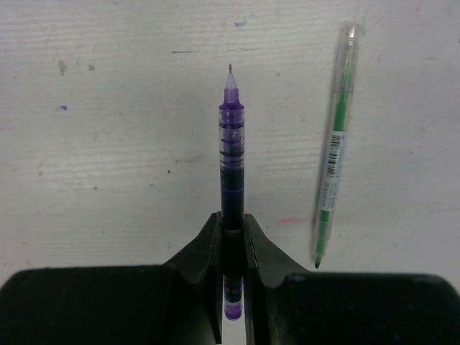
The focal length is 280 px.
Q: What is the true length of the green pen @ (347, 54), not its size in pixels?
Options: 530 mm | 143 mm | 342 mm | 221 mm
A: 143 mm
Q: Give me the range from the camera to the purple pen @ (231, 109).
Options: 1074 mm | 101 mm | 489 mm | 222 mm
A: 101 mm
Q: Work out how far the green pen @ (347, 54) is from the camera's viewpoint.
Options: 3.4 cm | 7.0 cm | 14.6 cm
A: 14.6 cm
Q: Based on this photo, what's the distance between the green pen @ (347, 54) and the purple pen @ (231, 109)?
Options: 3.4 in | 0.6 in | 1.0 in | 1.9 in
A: 3.4 in
